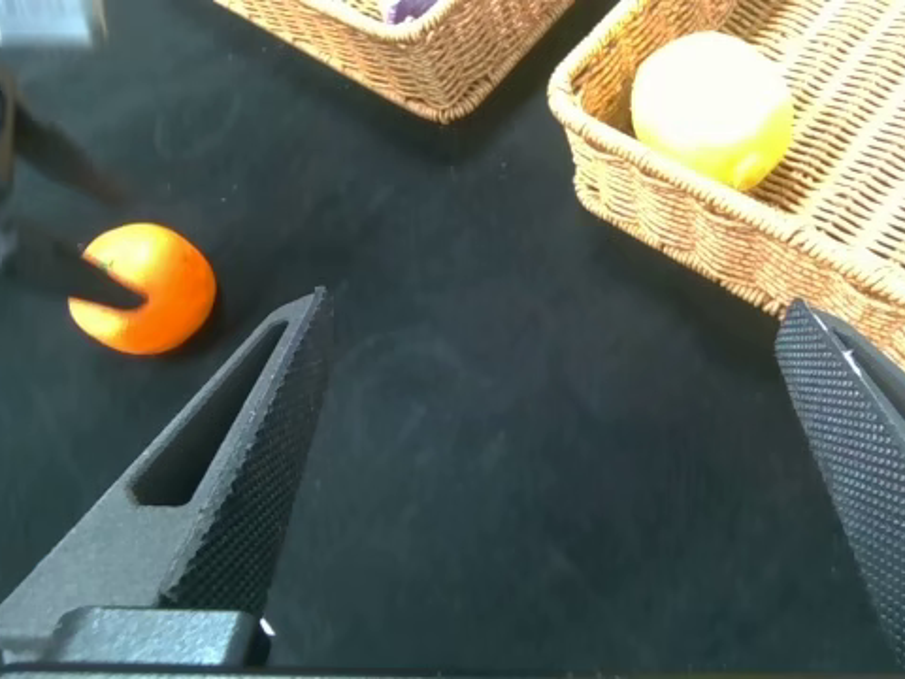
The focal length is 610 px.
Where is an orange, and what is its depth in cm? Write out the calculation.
Position in the image: (144, 253)
Edge pixels: (125, 352), (165, 228)
Span in the image = sqrt((165 - 125)^2 + (352 - 228)^2) = 130 px
Physical span ≈ 7.2 cm
Distance = focal length * physical span / span in the image = 610 * 7.2 / 130 = 33.8 cm
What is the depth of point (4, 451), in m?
0.372
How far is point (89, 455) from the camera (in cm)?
35.3
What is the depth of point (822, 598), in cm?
22.2
